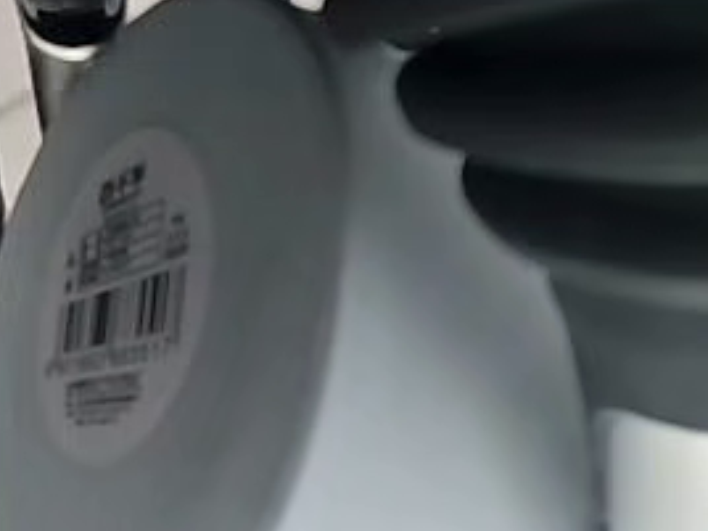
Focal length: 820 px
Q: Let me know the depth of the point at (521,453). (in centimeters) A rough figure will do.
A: 8 centimeters from the camera.
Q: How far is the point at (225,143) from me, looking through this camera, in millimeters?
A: Its depth is about 81 millimeters.
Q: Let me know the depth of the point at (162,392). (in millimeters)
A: About 78 millimeters from the camera.
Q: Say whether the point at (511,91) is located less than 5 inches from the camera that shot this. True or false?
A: true
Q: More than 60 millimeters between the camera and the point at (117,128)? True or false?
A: true
